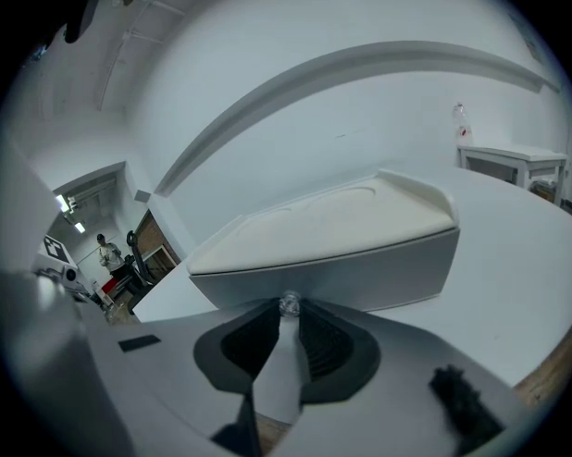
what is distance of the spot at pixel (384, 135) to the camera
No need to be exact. ~69 centimetres.
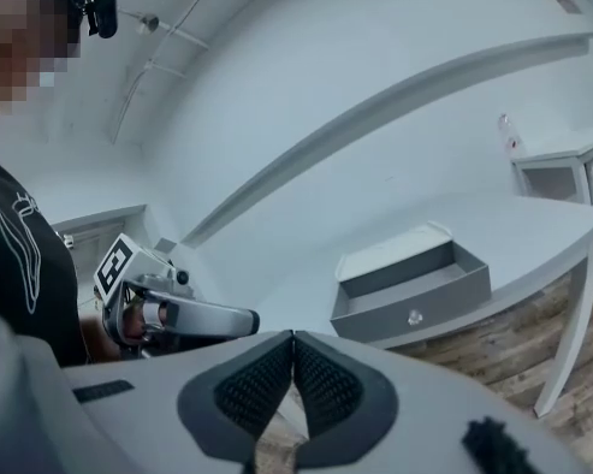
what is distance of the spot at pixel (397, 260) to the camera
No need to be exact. ~31 centimetres.
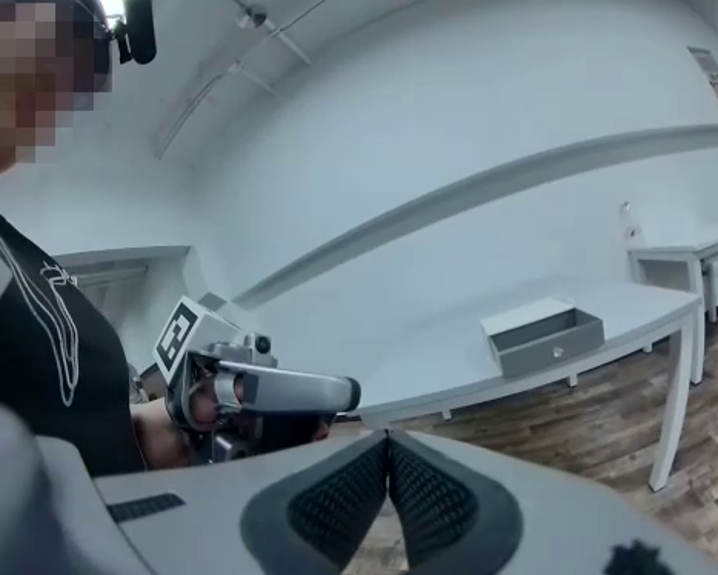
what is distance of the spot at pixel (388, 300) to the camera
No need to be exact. ~165 centimetres.
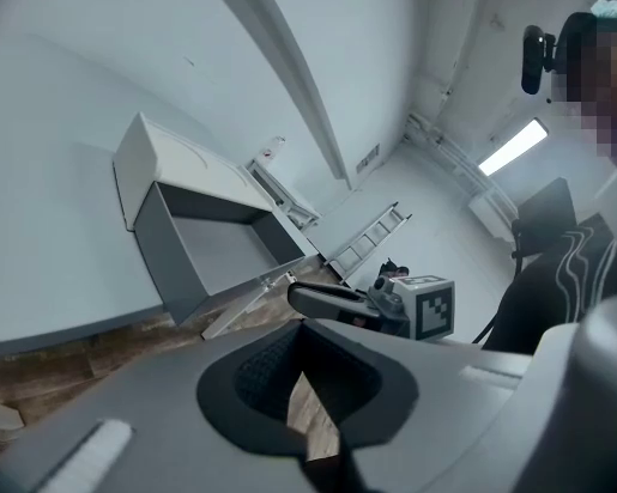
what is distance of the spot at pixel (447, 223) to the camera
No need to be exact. ~292 centimetres.
